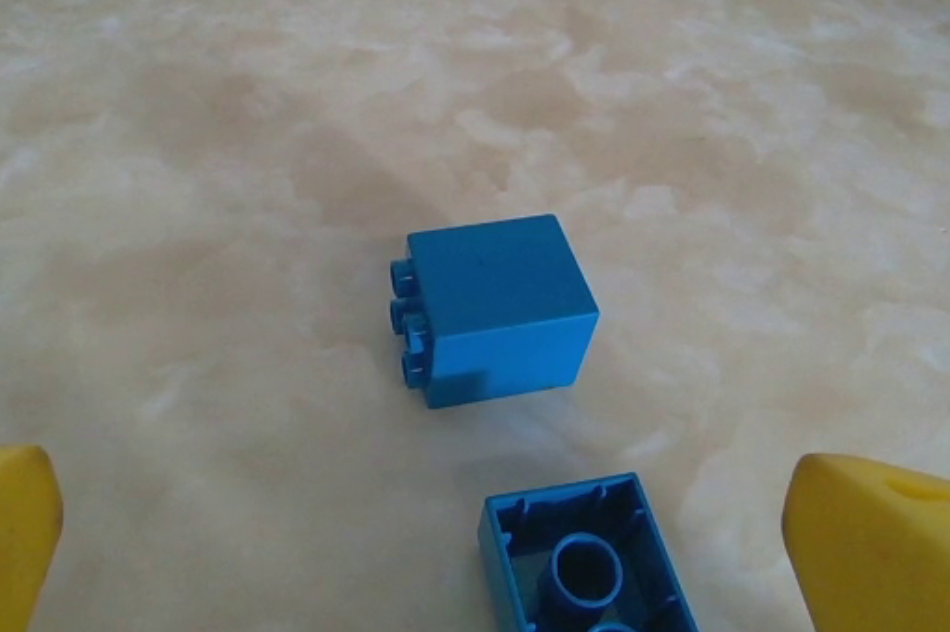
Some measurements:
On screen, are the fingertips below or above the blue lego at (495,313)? below
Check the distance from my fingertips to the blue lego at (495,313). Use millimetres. 73mm
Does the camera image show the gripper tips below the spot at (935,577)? no
